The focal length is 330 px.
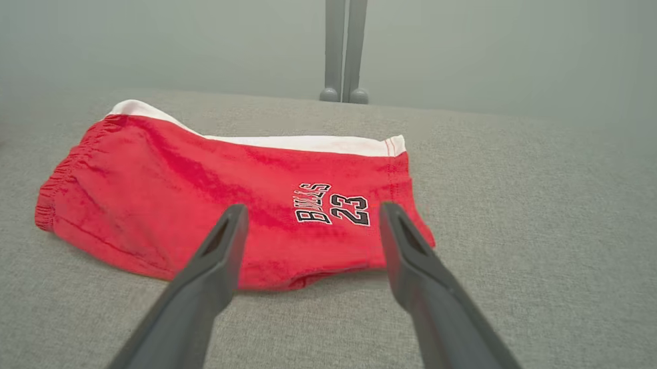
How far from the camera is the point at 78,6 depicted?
65.7 cm

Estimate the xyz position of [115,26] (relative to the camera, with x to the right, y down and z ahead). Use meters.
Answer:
(-0.471, -0.350, 0.682)

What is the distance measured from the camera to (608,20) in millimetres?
601

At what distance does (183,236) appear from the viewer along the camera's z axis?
22.3cm

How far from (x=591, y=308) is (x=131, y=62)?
899mm

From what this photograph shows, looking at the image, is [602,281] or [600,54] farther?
[600,54]

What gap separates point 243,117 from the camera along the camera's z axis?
1.309 feet

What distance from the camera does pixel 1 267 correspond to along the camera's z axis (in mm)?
232

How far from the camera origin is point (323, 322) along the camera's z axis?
0.21 m

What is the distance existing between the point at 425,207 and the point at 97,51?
2.725 ft

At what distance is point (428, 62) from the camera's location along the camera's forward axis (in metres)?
0.68

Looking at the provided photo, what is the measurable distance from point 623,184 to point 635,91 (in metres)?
0.51

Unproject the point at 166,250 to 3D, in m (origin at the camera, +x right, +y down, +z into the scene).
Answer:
(-0.111, 0.046, 0.216)

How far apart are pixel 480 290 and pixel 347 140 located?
0.17 m

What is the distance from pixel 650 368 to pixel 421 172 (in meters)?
0.21

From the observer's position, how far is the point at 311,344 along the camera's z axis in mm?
206

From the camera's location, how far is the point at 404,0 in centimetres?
61.1

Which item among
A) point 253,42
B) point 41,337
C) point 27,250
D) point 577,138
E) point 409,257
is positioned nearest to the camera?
point 409,257

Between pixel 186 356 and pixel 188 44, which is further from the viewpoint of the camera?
pixel 188 44

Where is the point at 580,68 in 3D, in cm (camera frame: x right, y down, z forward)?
(48.8, -22.6, 66.2)

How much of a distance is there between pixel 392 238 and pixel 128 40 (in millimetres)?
838

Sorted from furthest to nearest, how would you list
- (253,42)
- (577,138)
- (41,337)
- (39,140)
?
1. (253,42)
2. (577,138)
3. (39,140)
4. (41,337)
